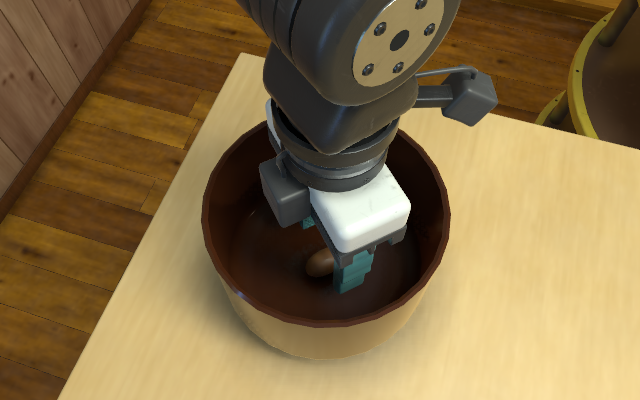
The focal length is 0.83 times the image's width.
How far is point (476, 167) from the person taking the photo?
54.2 cm

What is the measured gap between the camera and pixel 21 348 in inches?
53.36

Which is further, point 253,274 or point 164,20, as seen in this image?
point 164,20

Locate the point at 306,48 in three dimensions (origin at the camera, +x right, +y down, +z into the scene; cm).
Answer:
(-0.5, -5.5, 19.2)

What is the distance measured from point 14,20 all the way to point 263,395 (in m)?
1.359

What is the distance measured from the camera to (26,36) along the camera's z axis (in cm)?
143.4

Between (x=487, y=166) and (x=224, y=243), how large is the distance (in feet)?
0.912

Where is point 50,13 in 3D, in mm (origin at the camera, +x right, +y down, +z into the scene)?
(-760, -526, 1497)

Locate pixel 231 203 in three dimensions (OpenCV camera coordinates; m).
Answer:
(-0.075, 0.003, 0.447)

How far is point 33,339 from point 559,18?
198.5 cm

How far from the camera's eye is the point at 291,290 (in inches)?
18.62

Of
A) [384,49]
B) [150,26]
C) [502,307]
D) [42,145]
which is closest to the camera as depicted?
[384,49]

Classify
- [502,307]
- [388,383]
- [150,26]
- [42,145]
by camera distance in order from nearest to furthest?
[388,383] → [502,307] → [42,145] → [150,26]

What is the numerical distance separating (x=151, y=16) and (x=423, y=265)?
70.54 inches

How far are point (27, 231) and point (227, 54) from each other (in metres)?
0.851

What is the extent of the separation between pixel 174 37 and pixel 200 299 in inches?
63.31

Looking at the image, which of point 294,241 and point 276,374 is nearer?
point 276,374

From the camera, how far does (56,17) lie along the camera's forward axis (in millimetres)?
1524

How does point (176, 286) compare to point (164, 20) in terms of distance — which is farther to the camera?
point (164, 20)

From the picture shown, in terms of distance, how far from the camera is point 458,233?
0.506 meters

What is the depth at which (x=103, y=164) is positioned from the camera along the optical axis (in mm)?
1623

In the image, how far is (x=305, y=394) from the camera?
435 millimetres

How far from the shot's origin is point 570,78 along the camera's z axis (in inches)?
36.53
